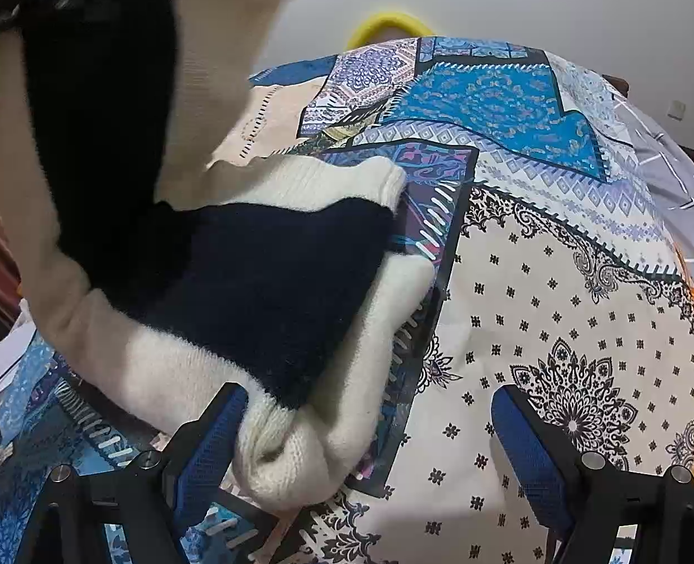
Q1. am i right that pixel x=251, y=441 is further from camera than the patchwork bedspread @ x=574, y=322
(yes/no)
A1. No.

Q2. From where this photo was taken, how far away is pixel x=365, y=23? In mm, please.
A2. 1098 mm.

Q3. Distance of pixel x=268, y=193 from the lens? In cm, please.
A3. 19.0 cm.

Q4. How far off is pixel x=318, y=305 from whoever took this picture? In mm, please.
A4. 134 mm.

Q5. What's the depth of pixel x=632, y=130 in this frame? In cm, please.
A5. 32.2 cm.

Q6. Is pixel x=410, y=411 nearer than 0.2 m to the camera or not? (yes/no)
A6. Yes.

